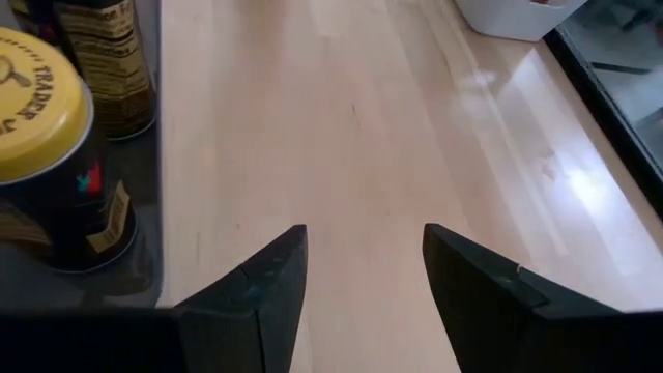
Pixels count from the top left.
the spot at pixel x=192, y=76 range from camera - 25.4 cm.
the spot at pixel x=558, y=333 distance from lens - 5.2 cm.
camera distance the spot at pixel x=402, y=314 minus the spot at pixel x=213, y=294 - 15.1 cm.
